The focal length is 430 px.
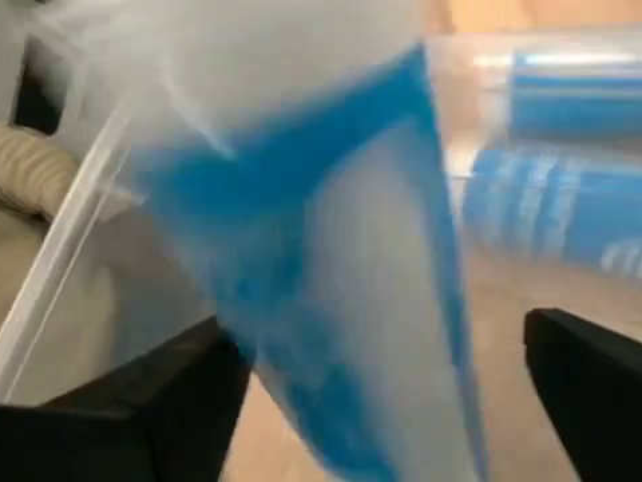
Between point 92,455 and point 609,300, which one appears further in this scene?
point 609,300

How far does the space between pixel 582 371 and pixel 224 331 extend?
0.227 ft

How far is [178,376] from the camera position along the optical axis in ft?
0.222

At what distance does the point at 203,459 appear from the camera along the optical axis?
0.077 meters

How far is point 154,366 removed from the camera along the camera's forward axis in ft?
0.232

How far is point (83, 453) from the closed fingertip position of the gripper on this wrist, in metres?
0.074

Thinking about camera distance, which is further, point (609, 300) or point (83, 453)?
point (609, 300)

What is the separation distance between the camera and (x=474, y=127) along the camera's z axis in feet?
0.810

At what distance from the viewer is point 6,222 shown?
0.474m

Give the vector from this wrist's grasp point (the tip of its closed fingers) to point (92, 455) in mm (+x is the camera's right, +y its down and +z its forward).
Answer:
(-43, 5, -59)

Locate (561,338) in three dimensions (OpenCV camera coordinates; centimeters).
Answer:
(4.9, 2.0, 8.3)

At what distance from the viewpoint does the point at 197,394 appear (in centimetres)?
7.3

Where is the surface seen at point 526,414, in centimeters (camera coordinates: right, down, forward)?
(9.5, 8.0, 19.1)

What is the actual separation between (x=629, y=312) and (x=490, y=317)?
61 millimetres

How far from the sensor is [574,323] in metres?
0.085

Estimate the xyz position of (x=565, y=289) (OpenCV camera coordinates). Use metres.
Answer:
(0.118, 0.024, 0.199)

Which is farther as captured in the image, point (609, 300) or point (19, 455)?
point (609, 300)

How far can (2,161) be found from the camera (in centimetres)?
45.5

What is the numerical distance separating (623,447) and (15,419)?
0.277 ft

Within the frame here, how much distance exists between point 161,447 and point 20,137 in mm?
521

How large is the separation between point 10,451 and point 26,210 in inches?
20.95

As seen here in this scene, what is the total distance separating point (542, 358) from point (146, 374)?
0.260 feet

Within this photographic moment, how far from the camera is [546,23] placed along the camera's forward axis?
251mm

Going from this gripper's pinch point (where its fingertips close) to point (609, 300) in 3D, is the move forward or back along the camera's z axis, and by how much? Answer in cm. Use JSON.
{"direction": "forward", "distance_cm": 8.0}
